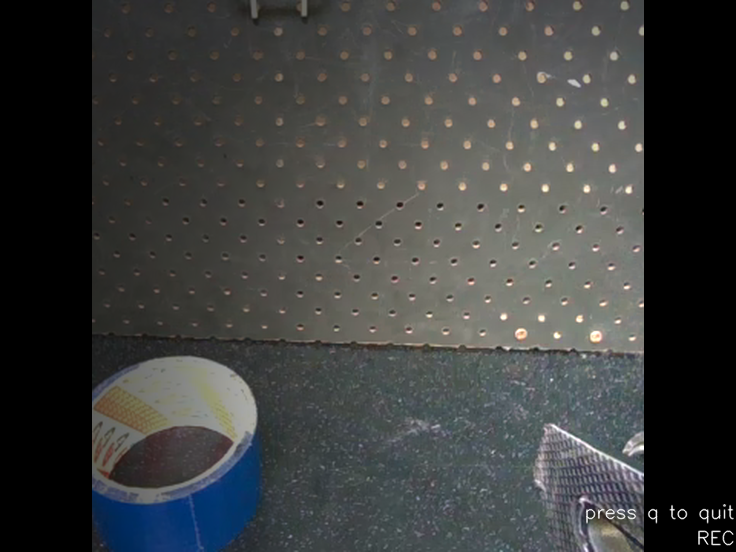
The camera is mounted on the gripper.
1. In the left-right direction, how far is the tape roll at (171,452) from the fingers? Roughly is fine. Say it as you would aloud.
left: seventy-seven millimetres
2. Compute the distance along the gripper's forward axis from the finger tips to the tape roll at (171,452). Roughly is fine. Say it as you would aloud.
one hundred twenty-nine millimetres
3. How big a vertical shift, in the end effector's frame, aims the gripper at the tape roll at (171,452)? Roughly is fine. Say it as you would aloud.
down: one hundred forty-seven millimetres
